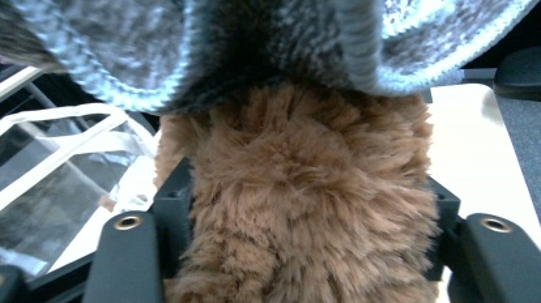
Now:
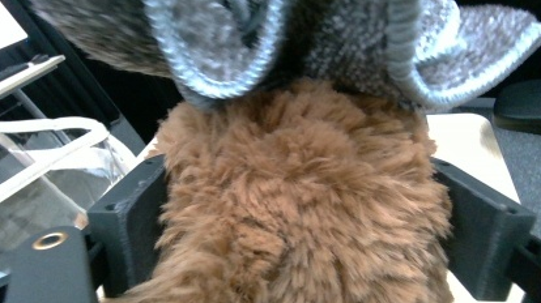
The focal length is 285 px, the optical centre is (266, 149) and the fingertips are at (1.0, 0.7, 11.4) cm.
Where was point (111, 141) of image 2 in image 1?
[130, 123]
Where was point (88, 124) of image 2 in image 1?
[107, 109]
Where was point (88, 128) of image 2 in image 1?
[107, 113]
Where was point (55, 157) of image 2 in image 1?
[78, 142]
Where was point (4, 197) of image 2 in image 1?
[34, 182]
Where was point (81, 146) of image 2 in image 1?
[101, 131]
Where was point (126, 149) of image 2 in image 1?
[144, 130]
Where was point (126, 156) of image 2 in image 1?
[144, 136]
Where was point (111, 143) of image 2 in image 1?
[130, 125]
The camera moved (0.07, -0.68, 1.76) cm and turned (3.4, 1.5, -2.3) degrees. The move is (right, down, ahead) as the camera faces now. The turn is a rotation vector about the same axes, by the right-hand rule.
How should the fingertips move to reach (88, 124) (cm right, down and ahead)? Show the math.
Same point in image 1: (107, 109)
Lens distortion: small
Without the rotation = (107, 109) rotated by (-3.4, -1.5, 2.3) degrees = (100, 119)
Shift in x = 100 - 88 = 12 px
Pixels from centre = 100 - 266 = -166 px
Depth = (focal length · move right - pixels from centre · move ahead) / shift = (285 · 0.07 - (-166) · 1.76) / 12 = (19.95 - (-292.16)) / 12 = 312.11 / 12 = 26.0 cm
Right of the camera ≈ -16.5 cm
Down from the camera ≈ -2.2 cm
From the fingertips = (right, down, depth) - fingertips = (-16.5, -2.2, 26.0) - (1.0, 0.7, 11.4) = (-17.5, -2.9, 14.6) cm
Between the fingers? no
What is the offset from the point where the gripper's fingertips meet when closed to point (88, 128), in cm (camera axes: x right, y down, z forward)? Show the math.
Same point in image 1: (107, 113)
Lens distortion: small, but there's too little parallax to triangulate reliably
Depth ≈ 26.0 cm
Right of the camera ≈ -16.5 cm
Down from the camera ≈ -1.9 cm
From the fingertips = (right, down, depth) - fingertips = (-16.5, -1.9, 26.0) - (1.0, 0.7, 11.4) = (-17.5, -2.6, 14.6) cm
Between the fingers? no
